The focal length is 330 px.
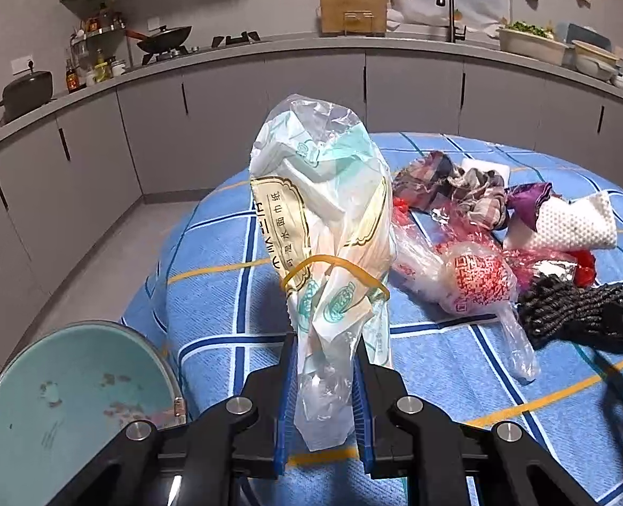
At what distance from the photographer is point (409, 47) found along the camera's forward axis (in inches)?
44.03

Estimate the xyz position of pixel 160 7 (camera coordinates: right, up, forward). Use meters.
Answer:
(-0.967, 1.556, 1.491)

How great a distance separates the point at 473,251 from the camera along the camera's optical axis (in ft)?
0.652

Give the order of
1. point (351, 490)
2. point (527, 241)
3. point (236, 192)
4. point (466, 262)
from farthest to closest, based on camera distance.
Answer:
point (236, 192)
point (527, 241)
point (466, 262)
point (351, 490)

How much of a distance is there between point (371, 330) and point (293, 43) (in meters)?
1.372

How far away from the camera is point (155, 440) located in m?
0.062

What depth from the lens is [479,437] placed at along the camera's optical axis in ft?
0.216

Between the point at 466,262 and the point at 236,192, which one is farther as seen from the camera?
the point at 236,192

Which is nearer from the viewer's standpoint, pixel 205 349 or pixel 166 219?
pixel 205 349

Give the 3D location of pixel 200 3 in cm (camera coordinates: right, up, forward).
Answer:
(-68.1, 150.8, 148.4)

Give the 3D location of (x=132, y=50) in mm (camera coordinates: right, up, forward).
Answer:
(-1206, 1362, 1661)

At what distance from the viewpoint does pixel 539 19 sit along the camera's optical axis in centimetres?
125.1

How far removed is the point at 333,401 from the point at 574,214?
0.242 meters

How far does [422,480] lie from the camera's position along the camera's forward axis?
0.051 metres

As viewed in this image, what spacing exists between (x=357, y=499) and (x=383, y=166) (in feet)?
0.511

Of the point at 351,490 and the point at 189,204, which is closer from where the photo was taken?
the point at 351,490

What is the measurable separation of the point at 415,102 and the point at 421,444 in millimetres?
1456

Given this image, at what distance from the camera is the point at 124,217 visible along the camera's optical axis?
1.570m

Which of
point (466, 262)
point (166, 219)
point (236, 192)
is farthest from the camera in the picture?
point (166, 219)

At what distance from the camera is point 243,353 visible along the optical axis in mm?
189

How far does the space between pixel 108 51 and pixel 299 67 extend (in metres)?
1.506

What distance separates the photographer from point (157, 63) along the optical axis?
124.3cm

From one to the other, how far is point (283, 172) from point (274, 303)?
0.362 ft
